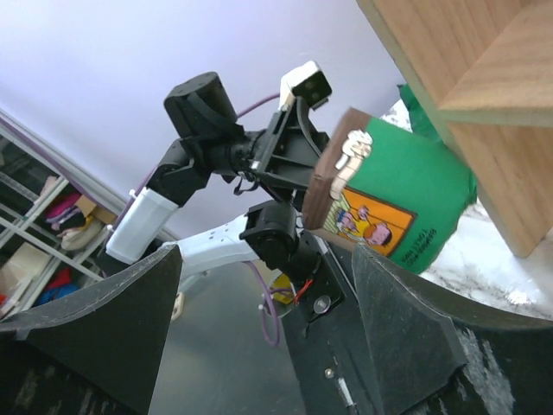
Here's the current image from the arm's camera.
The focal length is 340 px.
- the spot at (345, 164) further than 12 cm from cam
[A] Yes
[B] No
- A
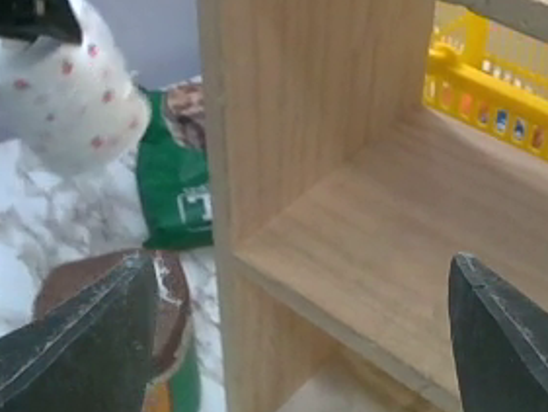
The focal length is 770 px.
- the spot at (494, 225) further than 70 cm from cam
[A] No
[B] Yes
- A
